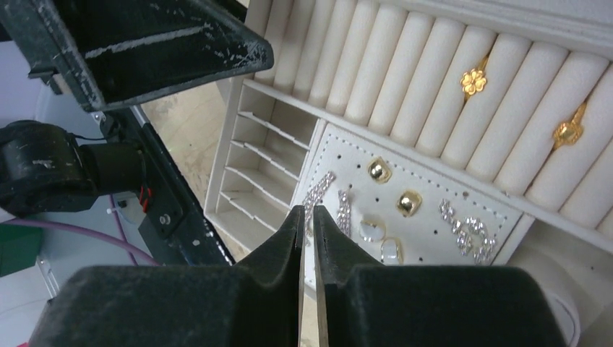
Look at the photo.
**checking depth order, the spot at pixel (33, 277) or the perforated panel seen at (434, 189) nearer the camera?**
perforated panel seen at (434, 189)

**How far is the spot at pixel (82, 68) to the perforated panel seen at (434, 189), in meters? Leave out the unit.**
0.158

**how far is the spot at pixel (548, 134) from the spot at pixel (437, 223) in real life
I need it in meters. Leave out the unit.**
0.058

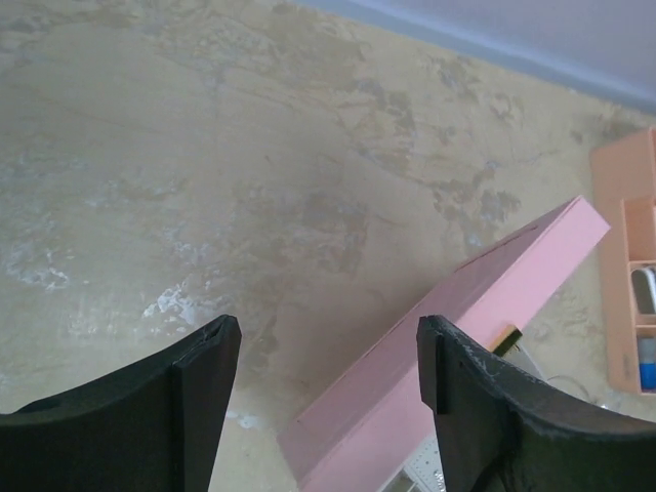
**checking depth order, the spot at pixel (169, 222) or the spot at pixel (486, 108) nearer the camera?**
spot at pixel (169, 222)

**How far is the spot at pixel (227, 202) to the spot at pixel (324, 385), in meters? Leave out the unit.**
0.206

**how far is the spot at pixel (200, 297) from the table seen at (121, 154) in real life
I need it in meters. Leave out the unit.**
0.151

